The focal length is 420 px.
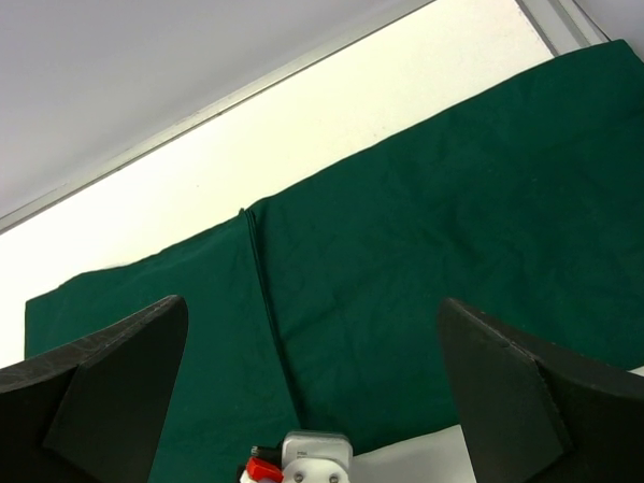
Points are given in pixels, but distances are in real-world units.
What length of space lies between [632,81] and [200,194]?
0.49 metres

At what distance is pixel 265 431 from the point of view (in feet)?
1.36

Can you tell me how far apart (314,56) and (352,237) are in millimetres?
265

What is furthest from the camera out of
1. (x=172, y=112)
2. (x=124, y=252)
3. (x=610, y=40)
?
(x=172, y=112)

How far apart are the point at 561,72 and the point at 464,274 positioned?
23.0cm

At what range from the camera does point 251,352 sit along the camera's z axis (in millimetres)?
441

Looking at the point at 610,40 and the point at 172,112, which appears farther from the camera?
the point at 172,112

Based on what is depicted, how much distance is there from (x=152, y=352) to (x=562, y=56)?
0.49 meters

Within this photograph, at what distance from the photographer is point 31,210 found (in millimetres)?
680

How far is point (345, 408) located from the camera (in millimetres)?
400

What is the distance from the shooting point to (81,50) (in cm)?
48.9

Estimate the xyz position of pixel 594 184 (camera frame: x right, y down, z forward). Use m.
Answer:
(0.248, -0.052, 0.389)

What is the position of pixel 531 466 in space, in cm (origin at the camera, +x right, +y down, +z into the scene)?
(4.1, 4.4, 8.3)

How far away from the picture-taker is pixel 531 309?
37.5 centimetres

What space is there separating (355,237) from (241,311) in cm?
14.8

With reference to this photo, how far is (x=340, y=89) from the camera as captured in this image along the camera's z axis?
0.53m

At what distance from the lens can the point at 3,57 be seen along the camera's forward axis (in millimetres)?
469

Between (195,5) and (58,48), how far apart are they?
0.17 metres

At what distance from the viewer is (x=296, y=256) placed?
0.47 meters

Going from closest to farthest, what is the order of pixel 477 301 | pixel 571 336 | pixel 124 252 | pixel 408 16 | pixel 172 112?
pixel 571 336
pixel 477 301
pixel 408 16
pixel 124 252
pixel 172 112

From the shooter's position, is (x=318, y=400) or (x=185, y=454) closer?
(x=318, y=400)

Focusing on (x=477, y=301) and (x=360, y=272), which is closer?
(x=477, y=301)

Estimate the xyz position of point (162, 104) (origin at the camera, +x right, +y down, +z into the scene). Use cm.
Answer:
(-22.9, -19.6, 60.2)
